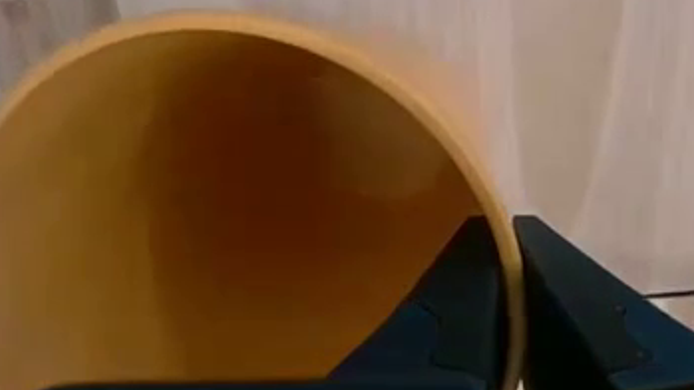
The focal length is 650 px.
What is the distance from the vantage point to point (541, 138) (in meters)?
0.209

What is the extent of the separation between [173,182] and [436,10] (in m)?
0.107

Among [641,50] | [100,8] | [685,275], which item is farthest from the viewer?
[100,8]

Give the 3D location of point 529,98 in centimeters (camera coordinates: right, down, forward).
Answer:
(6.1, -3.2, 20.6)

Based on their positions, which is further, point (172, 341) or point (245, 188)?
point (245, 188)

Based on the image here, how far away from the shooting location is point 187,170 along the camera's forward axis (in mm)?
140

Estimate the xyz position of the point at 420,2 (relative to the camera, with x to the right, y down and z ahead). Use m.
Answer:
(0.024, -0.062, 0.203)

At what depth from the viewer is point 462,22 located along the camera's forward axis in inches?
7.95

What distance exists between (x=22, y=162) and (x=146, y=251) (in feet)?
0.114

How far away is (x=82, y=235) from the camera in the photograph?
12.0 centimetres

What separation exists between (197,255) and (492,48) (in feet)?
0.378

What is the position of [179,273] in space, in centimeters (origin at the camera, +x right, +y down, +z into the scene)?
(-3.3, 1.5, 13.8)

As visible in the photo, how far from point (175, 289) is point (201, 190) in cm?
2.2

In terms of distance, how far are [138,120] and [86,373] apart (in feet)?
0.140

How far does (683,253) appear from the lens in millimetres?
215

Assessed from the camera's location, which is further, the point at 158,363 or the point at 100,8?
the point at 100,8

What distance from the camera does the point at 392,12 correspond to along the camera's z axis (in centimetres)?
20.6

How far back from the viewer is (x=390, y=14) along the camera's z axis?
8.12 inches

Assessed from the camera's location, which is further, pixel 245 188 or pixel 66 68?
pixel 245 188

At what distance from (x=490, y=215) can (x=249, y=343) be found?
0.233ft

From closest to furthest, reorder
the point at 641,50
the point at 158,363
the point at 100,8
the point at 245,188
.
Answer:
the point at 158,363, the point at 245,188, the point at 641,50, the point at 100,8

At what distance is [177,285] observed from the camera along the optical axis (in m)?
0.137

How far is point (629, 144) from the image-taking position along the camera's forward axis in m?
0.205
